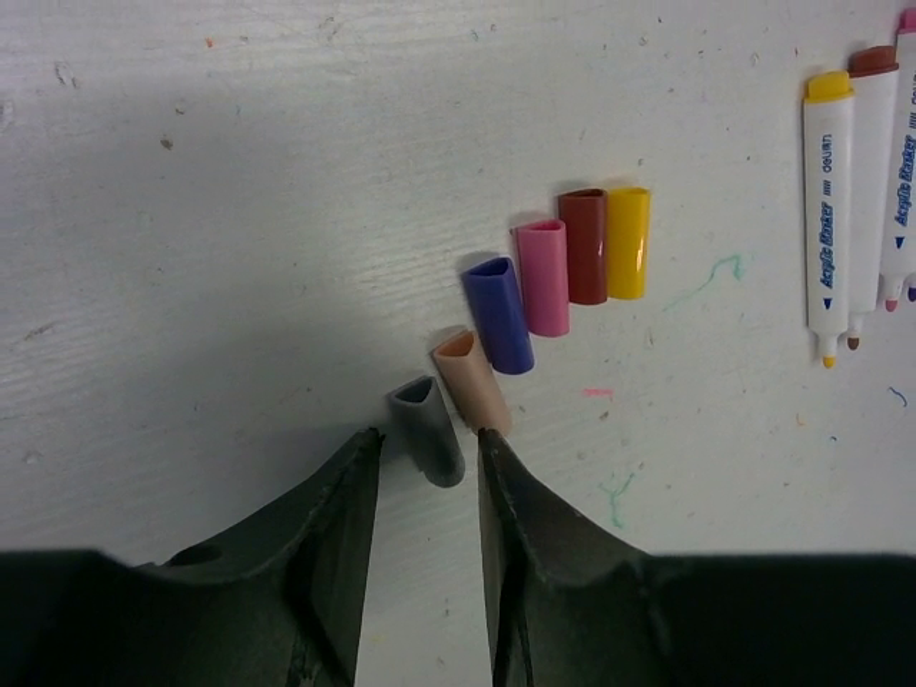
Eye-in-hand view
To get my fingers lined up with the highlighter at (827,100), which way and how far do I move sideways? right 120 mm
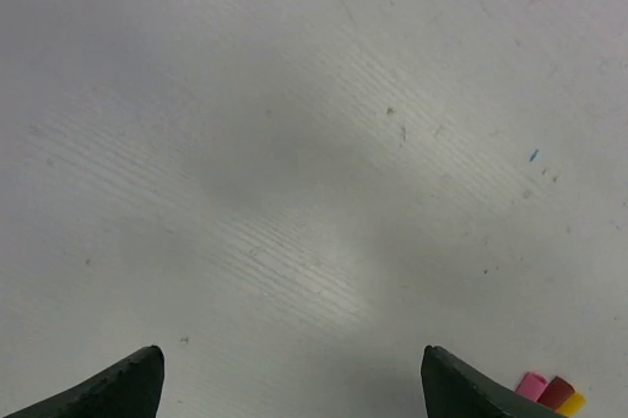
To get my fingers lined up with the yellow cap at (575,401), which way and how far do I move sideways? right 164 mm
